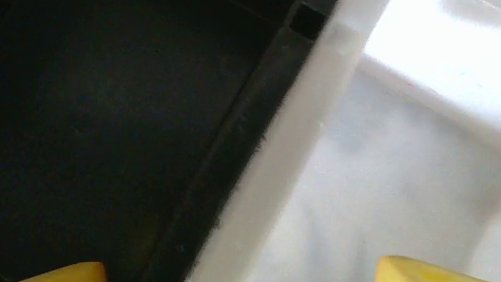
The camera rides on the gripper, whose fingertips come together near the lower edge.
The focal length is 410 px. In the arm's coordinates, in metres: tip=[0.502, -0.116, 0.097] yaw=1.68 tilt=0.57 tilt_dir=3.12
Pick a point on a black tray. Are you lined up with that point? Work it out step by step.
Black tray: at (83, 86)
Going straight down, the gripper lands at: (225, 235)
Offset right in the image ≈ -0.058 m
Offset up in the image ≈ 0.062 m
Image right, in the arm's axes = (cos(yaw), sin(yaw)) = (cos(1.68), sin(1.68)) = (-0.109, 0.994)
Image up, in the arm's axes = (-sin(yaw), cos(yaw)) = (-0.994, -0.109)
Move = offset right × image right + offset up × image up = -0.058 × (-0.109, 0.994) + 0.062 × (-0.994, -0.109) = (-0.055, -0.064) m
Goal = tip + move = (0.502, -0.116) + (-0.055, -0.064) = (0.447, -0.180) m
Length of the move = √((-0.055)² + (-0.064)²) = 0.084 m
Lined up (within 0.02 m)? 0.084 ≥ 0.02, so no
